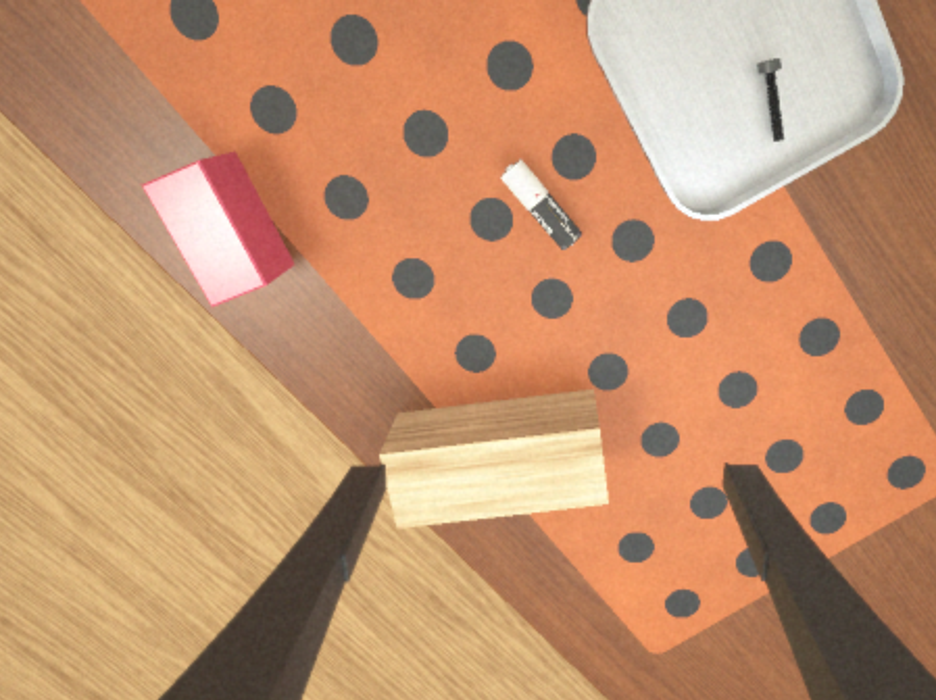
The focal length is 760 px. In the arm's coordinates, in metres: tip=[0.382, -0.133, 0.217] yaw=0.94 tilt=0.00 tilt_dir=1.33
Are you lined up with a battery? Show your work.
Battery: pixel (540, 205)
Going straight down, the gripper lands at: (551, 227)
Offset right in the picture ≈ -0.006 m
Offset up in the picture ≈ 0.012 m
Picture right, in the arm's axes = (cos(yaw), sin(yaw)) = (cos(0.94), sin(0.94)) = (0.590, 0.808)
Picture up, in the arm's axes = (-sin(yaw), cos(yaw)) = (-0.808, 0.590)
Move = offset right × picture right + offset up × picture up = -0.006 × (0.590, 0.808) + 0.012 × (-0.808, 0.590) = (-0.013, 0.002) m
Target = tip + move = (0.382, -0.133) + (-0.013, 0.002) = (0.369, -0.131) m
Distance to move = √((-0.013)² + 0.002²) = 0.013 m
Lined up (within 0.02 m)? 0.013 < 0.02, so yes
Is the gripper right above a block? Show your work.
Block: pixel (495, 459)
Going straight down, the gripper lands at: (551, 227)
Offset right in the picture ≈ -0.030 m
Offset up in the picture ≈ -0.115 m
Picture right, in the arm's axes = (cos(yaw), sin(yaw)) = (cos(0.94), sin(0.94)) = (0.590, 0.808)
Picture up, in the arm's axes = (-sin(yaw), cos(yaw)) = (-0.808, 0.590)
Move = offset right × picture right + offset up × picture up = -0.030 × (0.590, 0.808) + (-0.115) × (-0.808, 0.590) = (0.075, -0.092) m
Target = tip + move = (0.382, -0.133) + (0.075, -0.092) = (0.457, -0.225) m
Distance to move = √(0.075² + (-0.092)²) = 0.119 m
Lined up (within 0.02 m)? 0.119 ≥ 0.02, so no
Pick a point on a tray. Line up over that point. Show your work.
Tray: pixel (724, 98)
Going straight down, the gripper lands at: (551, 227)
Offset right in the picture ≈ 0.087 m
Offset up in the picture ≈ 0.062 m
Picture right, in the arm's axes = (cos(yaw), sin(yaw)) = (cos(0.94), sin(0.94)) = (0.590, 0.808)
Picture up, in the arm's axes = (-sin(yaw), cos(yaw)) = (-0.808, 0.590)
Move = offset right × picture right + offset up × picture up = 0.087 × (0.590, 0.808) + 0.062 × (-0.808, 0.590) = (0.001, 0.107) m
Target = tip + move = (0.382, -0.133) + (0.001, 0.107) = (0.383, -0.026) m
Distance to move = √(0.001² + 0.107²) = 0.107 m
Lined up before moving (within 0.02 m)? 0.107 ≥ 0.02, so no
